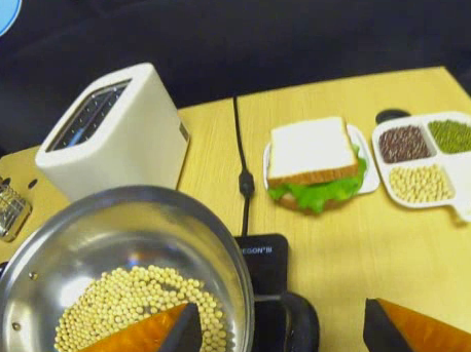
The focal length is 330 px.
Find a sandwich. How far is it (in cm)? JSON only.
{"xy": [319, 166], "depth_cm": 34.4}
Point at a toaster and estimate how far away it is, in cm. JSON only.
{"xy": [113, 146], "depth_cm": 32.3}
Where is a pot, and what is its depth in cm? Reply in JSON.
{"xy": [136, 226], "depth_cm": 27.5}
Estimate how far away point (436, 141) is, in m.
0.369
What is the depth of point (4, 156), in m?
0.730
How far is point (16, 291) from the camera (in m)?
0.220
